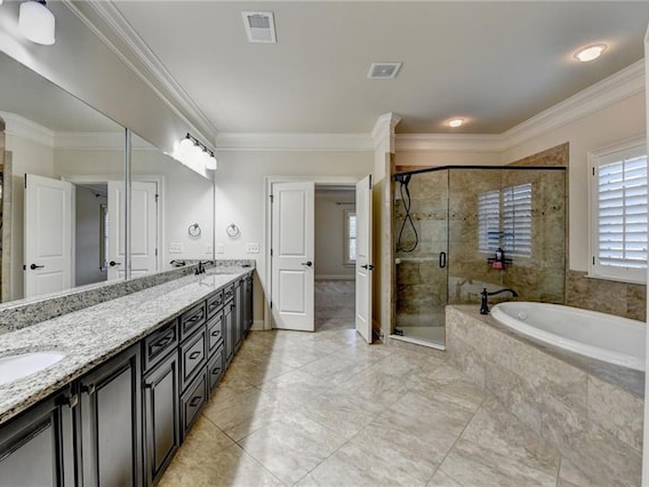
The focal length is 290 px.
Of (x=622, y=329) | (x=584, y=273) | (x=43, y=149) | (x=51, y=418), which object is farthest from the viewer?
(x=584, y=273)

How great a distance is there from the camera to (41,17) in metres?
1.27

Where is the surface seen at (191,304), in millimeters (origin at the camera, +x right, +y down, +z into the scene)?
(-810, 372, 1779)

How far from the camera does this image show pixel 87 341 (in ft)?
3.74

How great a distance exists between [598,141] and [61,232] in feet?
13.7

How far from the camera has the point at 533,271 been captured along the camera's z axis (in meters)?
3.27

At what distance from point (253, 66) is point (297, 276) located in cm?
236

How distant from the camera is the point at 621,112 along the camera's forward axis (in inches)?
97.4

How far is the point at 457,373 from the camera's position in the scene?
261 centimetres

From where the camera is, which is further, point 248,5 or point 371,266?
point 371,266

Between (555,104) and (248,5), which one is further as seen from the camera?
(555,104)

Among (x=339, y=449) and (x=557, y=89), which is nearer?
(x=339, y=449)

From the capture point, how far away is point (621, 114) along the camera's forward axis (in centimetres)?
247

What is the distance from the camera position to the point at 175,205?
2.98m

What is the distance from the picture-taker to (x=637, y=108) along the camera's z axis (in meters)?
2.36

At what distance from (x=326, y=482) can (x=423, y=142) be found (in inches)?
145

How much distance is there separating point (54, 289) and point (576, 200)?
4.20 m

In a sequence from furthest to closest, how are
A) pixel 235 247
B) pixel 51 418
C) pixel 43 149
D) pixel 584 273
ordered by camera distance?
1. pixel 235 247
2. pixel 584 273
3. pixel 43 149
4. pixel 51 418

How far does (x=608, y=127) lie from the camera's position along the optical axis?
2574 millimetres

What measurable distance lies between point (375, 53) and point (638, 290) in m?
2.83

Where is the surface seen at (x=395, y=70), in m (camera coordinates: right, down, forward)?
(0.57, -1.39, 2.34)

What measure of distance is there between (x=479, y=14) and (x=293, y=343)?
10.7 ft

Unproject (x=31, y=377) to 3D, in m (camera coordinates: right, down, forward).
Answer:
(-0.83, 0.38, 0.84)
